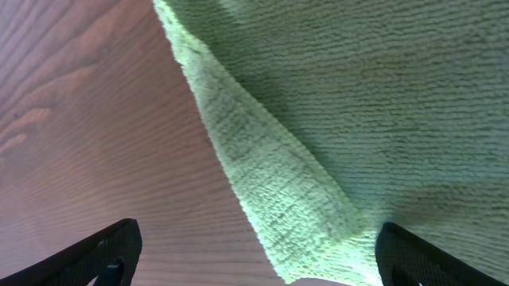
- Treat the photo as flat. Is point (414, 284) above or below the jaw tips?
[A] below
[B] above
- [A]
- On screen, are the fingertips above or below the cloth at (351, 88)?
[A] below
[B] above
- [A]
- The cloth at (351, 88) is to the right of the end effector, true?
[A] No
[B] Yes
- [B]
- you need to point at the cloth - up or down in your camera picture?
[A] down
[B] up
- [B]
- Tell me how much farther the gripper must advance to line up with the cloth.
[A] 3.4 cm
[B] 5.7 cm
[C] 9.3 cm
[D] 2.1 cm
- [D]
